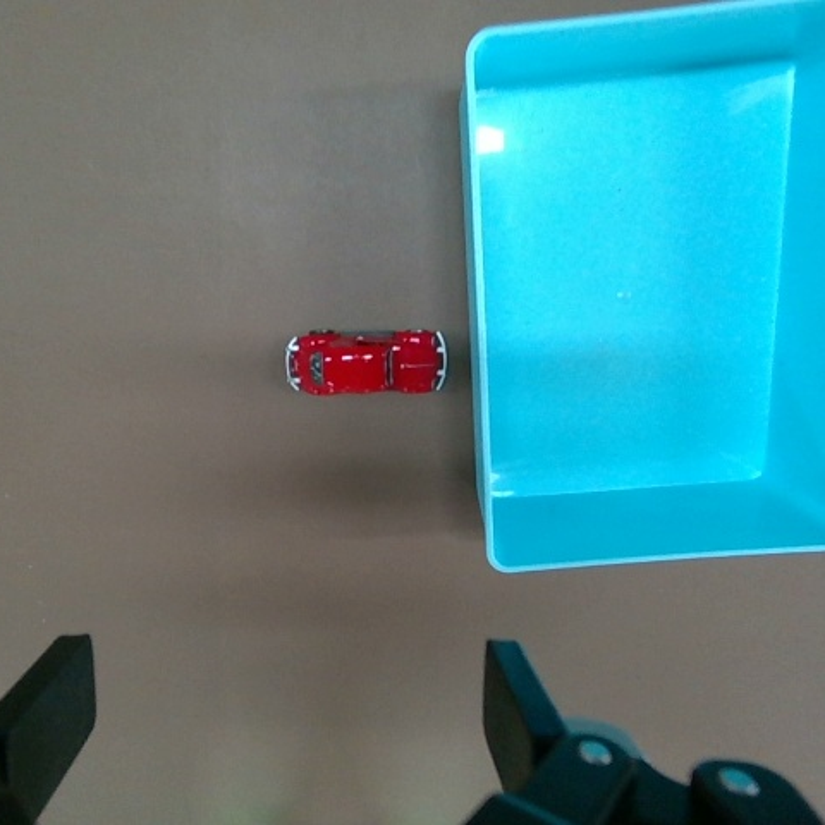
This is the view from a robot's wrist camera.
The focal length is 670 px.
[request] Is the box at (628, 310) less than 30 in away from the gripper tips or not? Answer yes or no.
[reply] yes
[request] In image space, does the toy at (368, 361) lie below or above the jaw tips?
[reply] above
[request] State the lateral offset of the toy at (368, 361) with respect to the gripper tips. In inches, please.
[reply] 1.3 right
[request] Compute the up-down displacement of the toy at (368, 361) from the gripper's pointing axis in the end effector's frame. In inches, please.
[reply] 2.4 up
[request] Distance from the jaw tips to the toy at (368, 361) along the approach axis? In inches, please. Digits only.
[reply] 12.0
